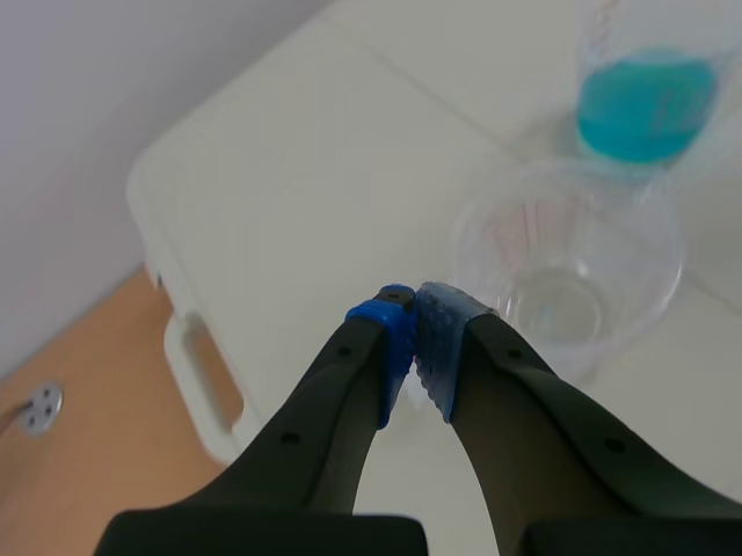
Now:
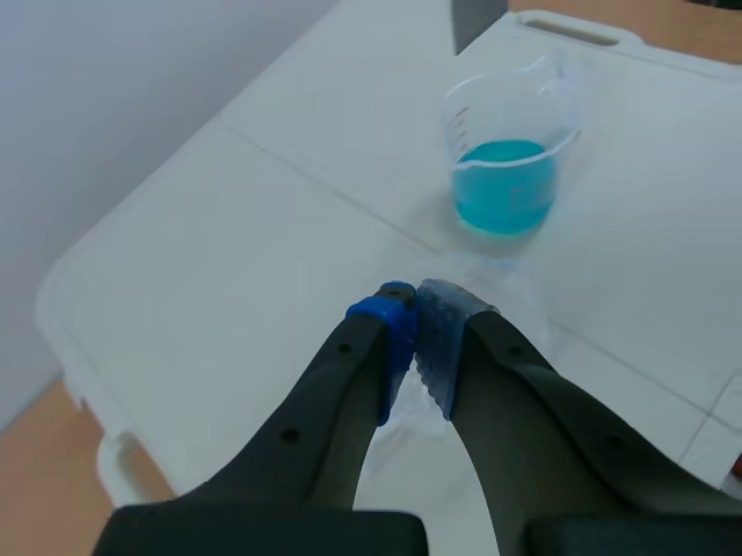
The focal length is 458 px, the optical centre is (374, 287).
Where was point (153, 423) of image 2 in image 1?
[221, 308]
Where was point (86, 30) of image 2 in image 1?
out of view
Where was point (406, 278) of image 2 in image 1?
[506, 198]
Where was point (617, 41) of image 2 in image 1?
out of view
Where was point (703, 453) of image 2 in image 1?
out of view
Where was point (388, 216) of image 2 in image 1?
[496, 130]
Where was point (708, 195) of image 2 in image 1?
out of view
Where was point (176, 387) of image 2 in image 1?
[247, 277]
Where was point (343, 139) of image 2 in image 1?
[457, 44]
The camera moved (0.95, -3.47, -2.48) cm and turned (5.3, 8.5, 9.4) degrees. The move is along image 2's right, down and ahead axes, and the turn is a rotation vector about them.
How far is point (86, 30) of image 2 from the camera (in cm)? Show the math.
Same point in image 1: out of view, so can't triangulate
Depth by eye ≈ 49.3 cm
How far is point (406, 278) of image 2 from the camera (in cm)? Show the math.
Same point in image 1: (506, 198)
Lens distortion: small
With the camera's turn undone = (506, 198) rotated by (-5.3, -8.5, -9.4) degrees = (422, 229)
Shift in y = 229 − 278 = -49 px
Pixels from centre = 229 − 287 = -58 px
Depth = (focal length × move down − pixels from centre × move ahead) / shift = (458 × (-3.47) − (-58) × (-2.48)) / (-49) = (-1589.26 − 143.84) / (-49) = -1733.1 / (-49) = 35.4 cm
